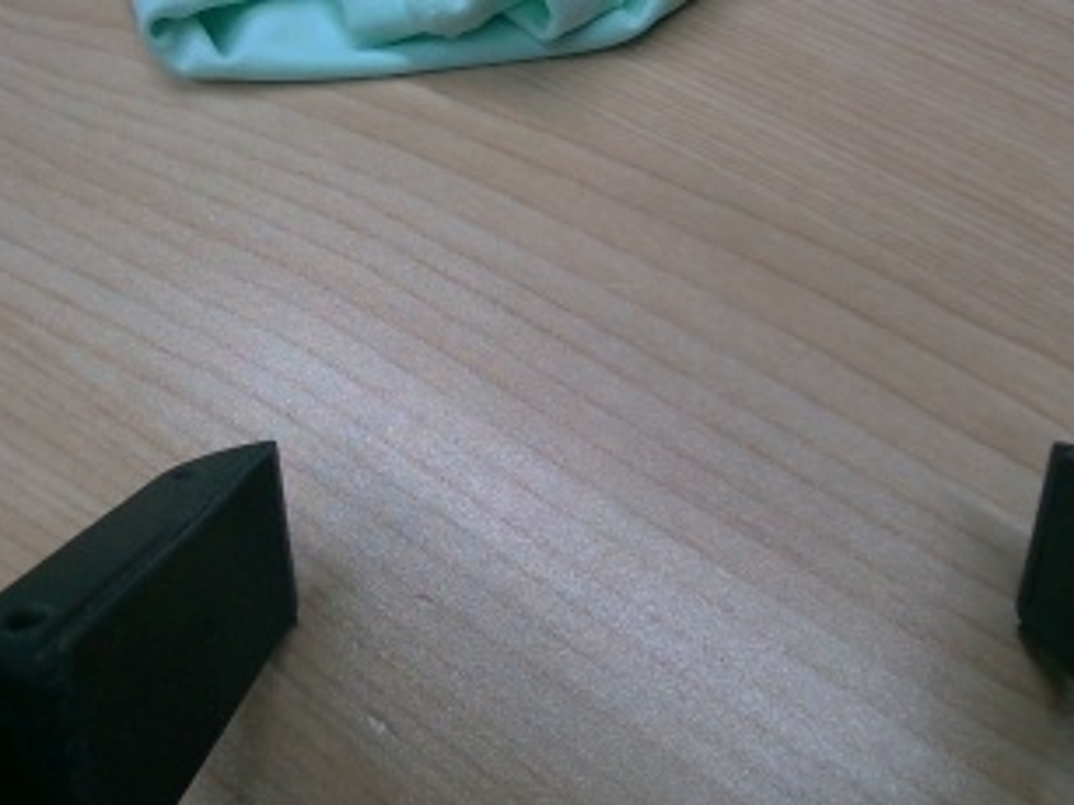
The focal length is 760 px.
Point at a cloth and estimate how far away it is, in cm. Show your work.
Location: (218, 40)
Opposite edges: (148, 40), (624, 40)
Size in the image = 624 - 148 = 476 px
Real size ≈ 9.0 cm
Depth = focal length · real size / size in the image = 760 · 9.0 / 476 = 14.4 cm
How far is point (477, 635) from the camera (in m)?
0.101
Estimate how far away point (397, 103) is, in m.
0.147
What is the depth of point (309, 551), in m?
0.109
